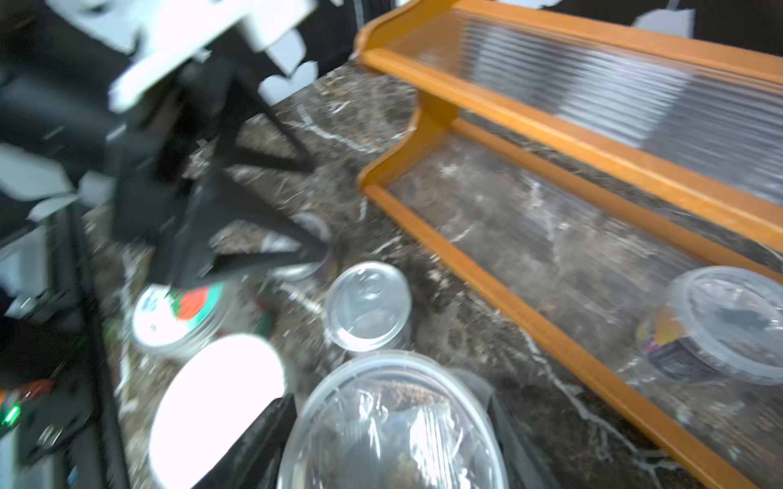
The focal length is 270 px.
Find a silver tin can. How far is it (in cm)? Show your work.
Location: (368, 296)
Edges: (325, 311), (412, 302)
Size in the image = √((412 - 325)² + (311 - 302)²) = 87 px
Actual size ≈ 7.5 cm
Depth = focal length × actual size / size in the image = 270 × 7.5 / 87 = 23.3 cm
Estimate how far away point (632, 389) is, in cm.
21.0
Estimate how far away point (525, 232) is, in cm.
32.1
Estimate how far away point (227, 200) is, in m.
0.116
